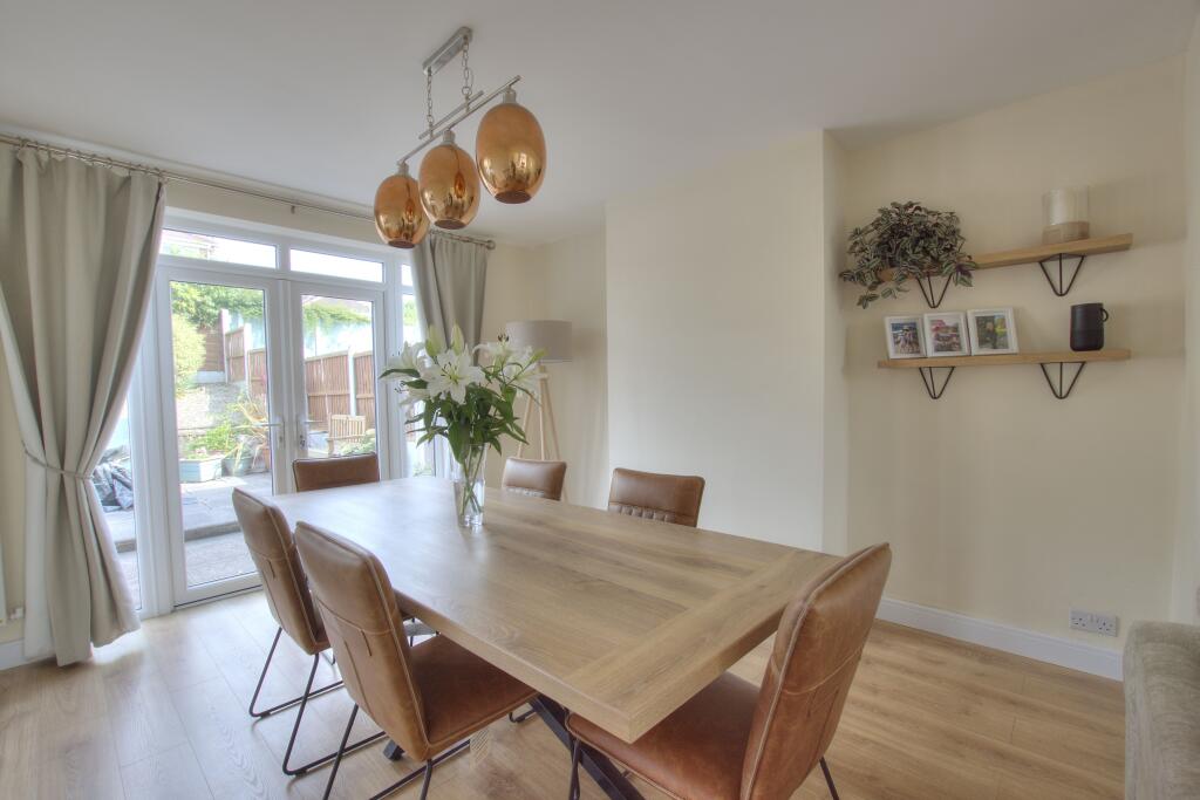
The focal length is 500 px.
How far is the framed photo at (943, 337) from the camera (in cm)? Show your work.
Edge pixels: (923, 334), (967, 334)
Real span ≈ 20.9 cm
Apparent span = 967 - 923 = 44 px
Depth = focal length · real span / apparent span = 500 · 20.9 / 44 = 237.5 cm
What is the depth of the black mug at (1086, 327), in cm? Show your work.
Edge pixels: (1088, 303), (1088, 351)
Real span ≈ 20.3 cm
Apparent span = 351 - 303 = 48 px
Depth = focal length · real span / apparent span = 500 · 20.3 / 48 = 211.5 cm
